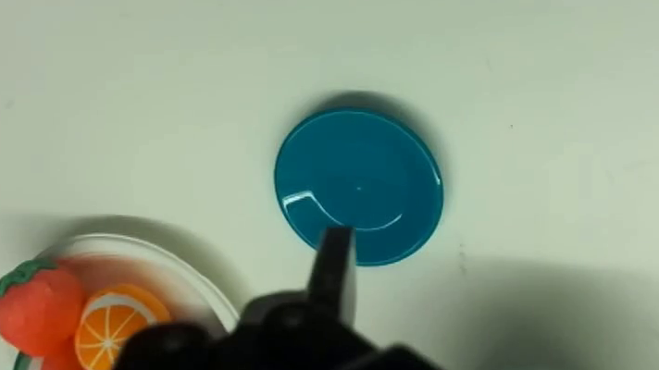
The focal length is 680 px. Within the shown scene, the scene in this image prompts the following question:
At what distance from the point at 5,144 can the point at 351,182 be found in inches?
8.99

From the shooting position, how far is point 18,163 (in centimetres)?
45.9

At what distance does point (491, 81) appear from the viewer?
35.4cm

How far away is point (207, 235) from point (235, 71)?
10.7cm

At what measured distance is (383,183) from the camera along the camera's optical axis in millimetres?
385

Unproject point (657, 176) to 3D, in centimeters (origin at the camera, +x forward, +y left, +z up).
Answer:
(34.4, -17.4, 0.4)

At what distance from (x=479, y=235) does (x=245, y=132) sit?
14.9cm

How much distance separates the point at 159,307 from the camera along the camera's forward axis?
445 mm

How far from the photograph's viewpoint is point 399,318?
1.366ft

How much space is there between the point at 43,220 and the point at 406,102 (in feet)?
0.843

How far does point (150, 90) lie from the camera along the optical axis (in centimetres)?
41.4

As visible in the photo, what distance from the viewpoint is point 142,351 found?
0.109 meters

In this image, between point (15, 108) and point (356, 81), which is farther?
point (15, 108)

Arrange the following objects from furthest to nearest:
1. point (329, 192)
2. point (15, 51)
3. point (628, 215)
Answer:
point (15, 51) → point (329, 192) → point (628, 215)

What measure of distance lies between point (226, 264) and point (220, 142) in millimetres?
79

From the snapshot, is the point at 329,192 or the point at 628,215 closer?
the point at 628,215

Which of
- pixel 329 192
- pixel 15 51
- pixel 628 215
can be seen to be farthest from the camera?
pixel 15 51

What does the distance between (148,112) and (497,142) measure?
0.208m

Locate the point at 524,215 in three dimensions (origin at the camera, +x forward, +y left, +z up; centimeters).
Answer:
(37.2, -11.0, -1.7)

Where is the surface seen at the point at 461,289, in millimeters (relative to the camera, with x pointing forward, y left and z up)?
(398, -78, -62)

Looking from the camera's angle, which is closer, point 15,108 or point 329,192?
point 329,192

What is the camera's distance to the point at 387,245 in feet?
1.295

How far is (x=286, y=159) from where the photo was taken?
1.299ft
